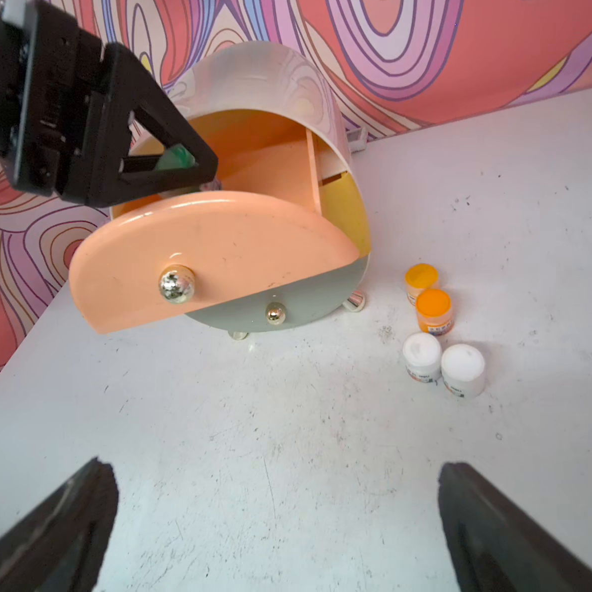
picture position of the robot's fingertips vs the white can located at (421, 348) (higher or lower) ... lower
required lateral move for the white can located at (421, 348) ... right
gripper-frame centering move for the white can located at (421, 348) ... right by 12.4 centimeters / down by 9.3 centimeters
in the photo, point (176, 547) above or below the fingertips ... below
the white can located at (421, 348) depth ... 30.6 centimeters
